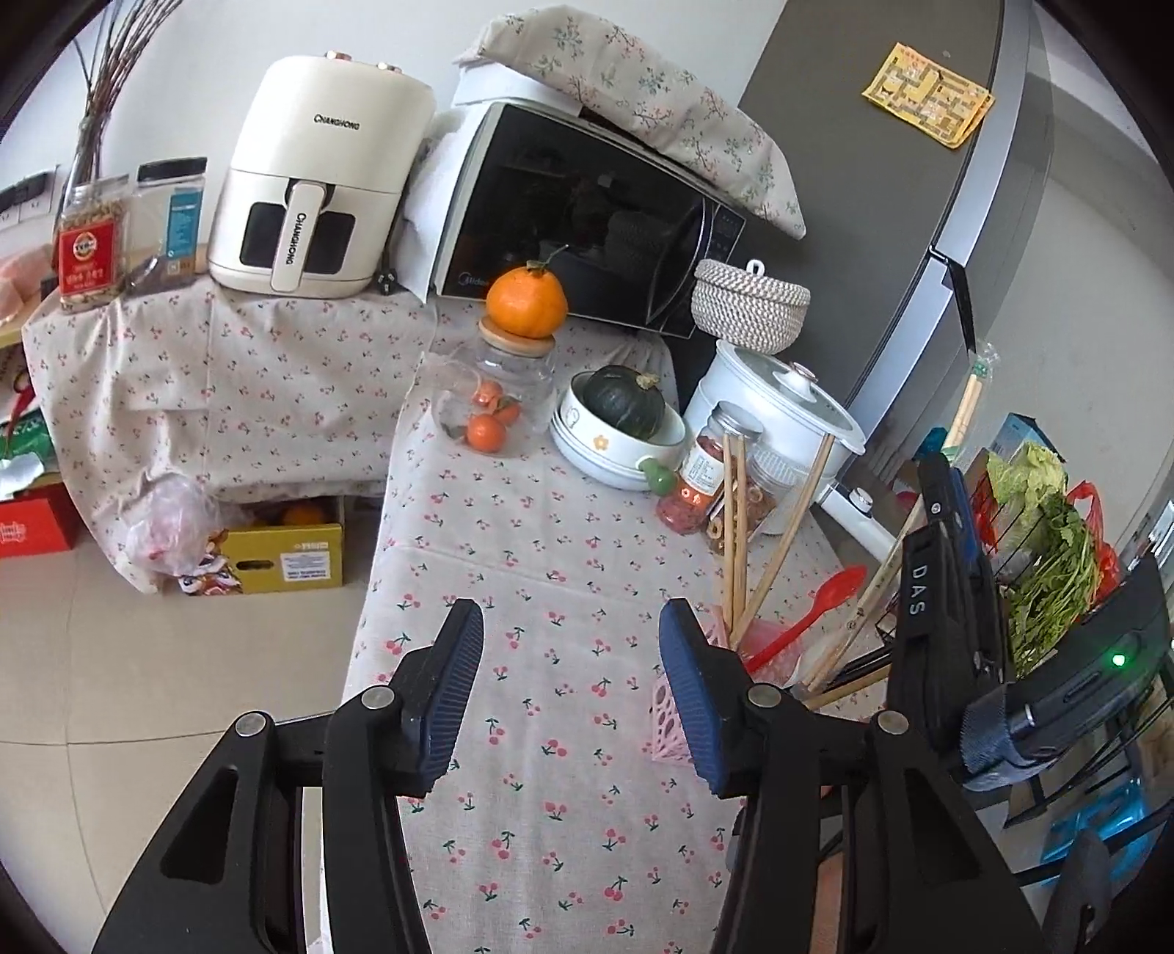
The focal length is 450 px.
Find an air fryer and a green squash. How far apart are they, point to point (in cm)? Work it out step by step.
Air fryer: at (316, 175), depth ≈ 32.7 cm
Green squash: at (621, 417), depth ≈ 49.3 cm
Gap in the image plane ≈ 41.0 cm
Depth gap = 49.3 - 32.7 = 16.6 cm
Straight-line distance = √(gap in the image plane² + depth gap²) = √(41.0² + 16.6²) = 44.2 cm
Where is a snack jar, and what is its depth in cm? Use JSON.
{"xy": [704, 478], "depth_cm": 46.5}
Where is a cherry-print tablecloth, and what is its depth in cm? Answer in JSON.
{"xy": [529, 529], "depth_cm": 41.9}
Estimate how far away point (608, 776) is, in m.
0.261
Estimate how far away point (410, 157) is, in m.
0.409
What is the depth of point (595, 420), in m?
0.472
